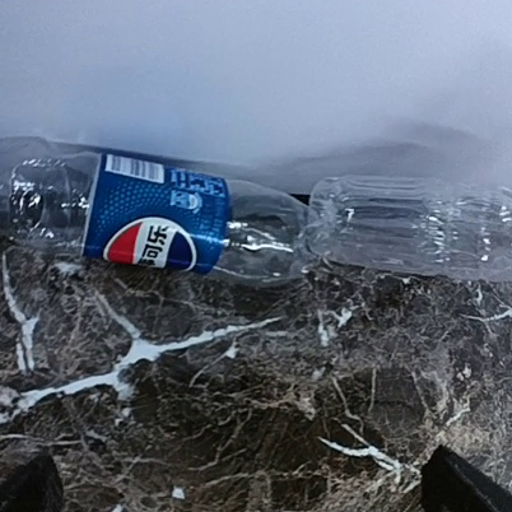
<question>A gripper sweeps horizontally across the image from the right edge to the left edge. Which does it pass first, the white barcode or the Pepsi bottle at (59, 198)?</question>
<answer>the white barcode</answer>
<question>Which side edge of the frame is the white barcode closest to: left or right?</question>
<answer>left</answer>
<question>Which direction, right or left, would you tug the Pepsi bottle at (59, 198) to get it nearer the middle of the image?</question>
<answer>right</answer>
